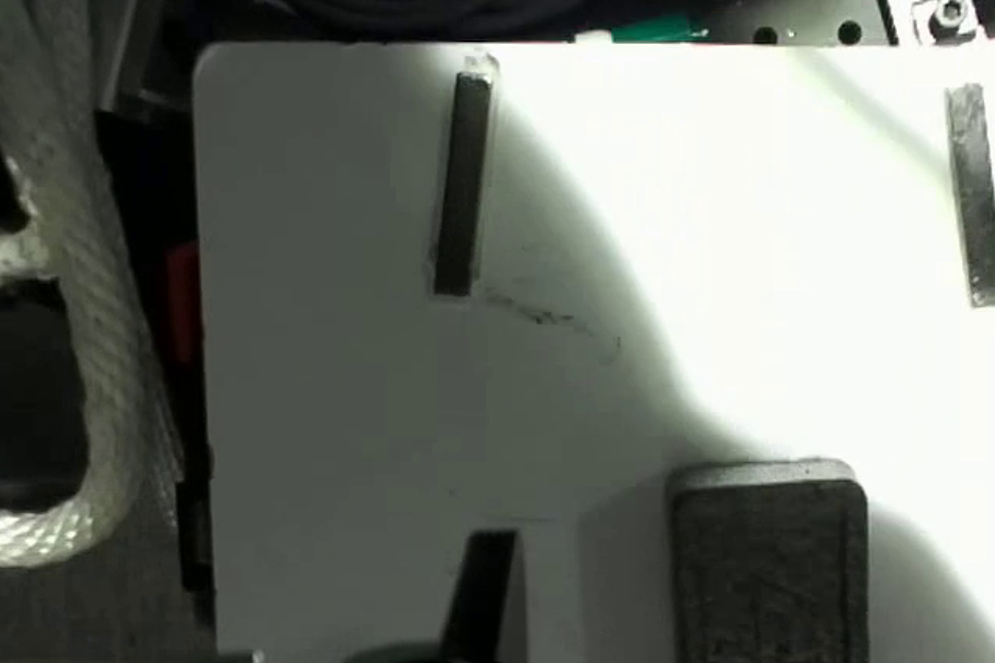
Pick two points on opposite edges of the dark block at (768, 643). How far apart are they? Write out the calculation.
Real size: about 5.0 cm
Endpoints: (676, 648), (868, 638)
Size in pixels = sqrt((868 - 676)^2 + (648 - 638)^2) = 192 px
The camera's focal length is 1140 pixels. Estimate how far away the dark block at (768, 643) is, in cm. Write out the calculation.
Depth = focal length * real size / size in pixels = 1140 * 5.0 / 192 = 29.7 cm
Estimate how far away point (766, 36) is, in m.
0.346
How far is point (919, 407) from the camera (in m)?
0.313
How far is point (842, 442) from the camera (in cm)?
31.5
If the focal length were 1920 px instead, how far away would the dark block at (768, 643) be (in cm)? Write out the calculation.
Depth = focal length * real size / size in pixels = 1920 * 5.0 / 192 = 50.0 cm
